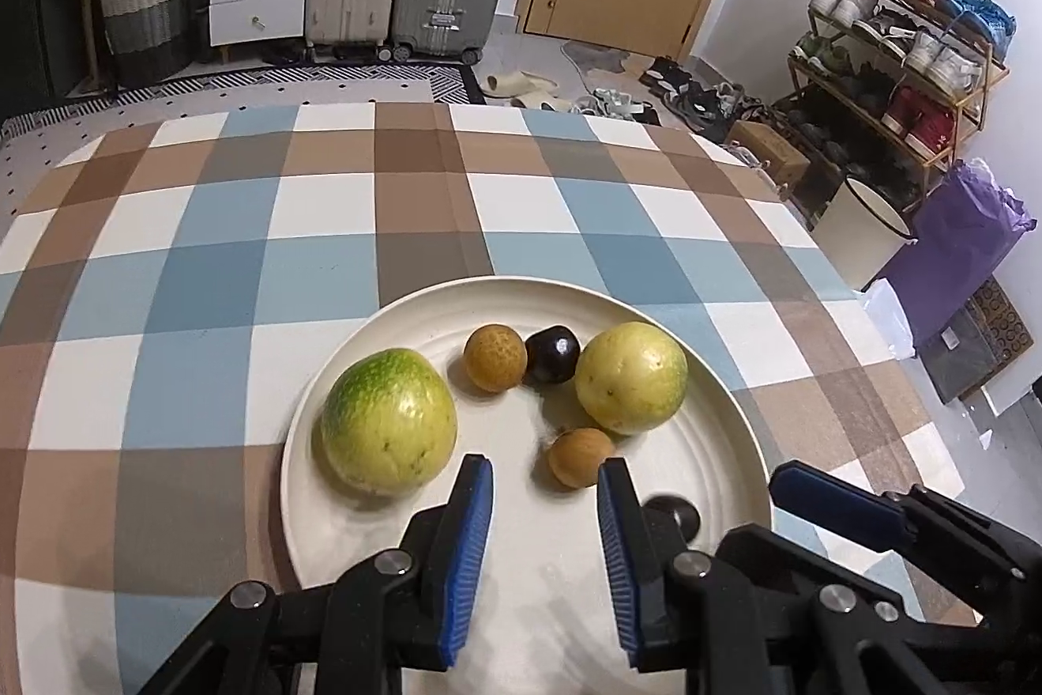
Edge to edge, how wide is the small yellow-brown fruit at [496, 357]? No need to be exact. Spell it out.
Three centimetres
Estimate, in the real 3D scene, the distance from the small yellow-brown fruit at [496, 357] to the cream plate at [540, 671]. No need to be exact. Spell it out.
Thirteen centimetres
the depth at the small yellow-brown fruit at [496, 357]? No need to be exact. Spell it out.
Twenty centimetres
What is the distance between the camera and the purple bag at [948, 250]? No need to be exact. Spell it out.
Ninety-four centimetres
